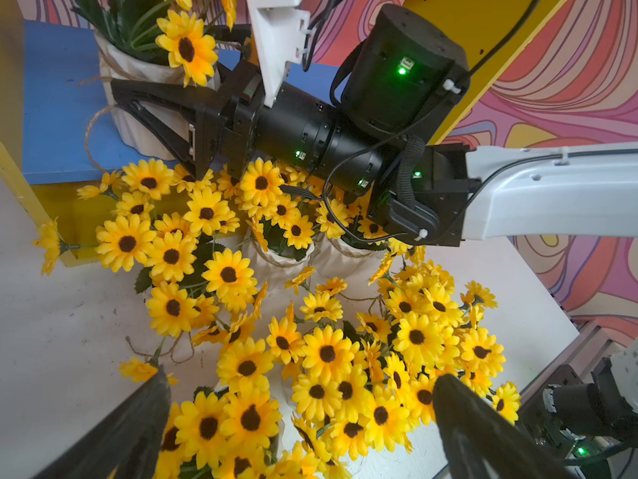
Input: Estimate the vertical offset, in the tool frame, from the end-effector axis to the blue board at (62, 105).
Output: 77 millimetres up
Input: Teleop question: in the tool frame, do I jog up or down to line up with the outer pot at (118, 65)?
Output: up
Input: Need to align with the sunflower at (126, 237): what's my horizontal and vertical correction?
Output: 121 millimetres to the left, 3 millimetres up
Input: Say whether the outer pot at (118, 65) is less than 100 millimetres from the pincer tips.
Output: no
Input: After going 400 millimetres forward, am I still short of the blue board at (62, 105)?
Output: no
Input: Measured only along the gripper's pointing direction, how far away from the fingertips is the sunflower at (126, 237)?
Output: 104 millimetres
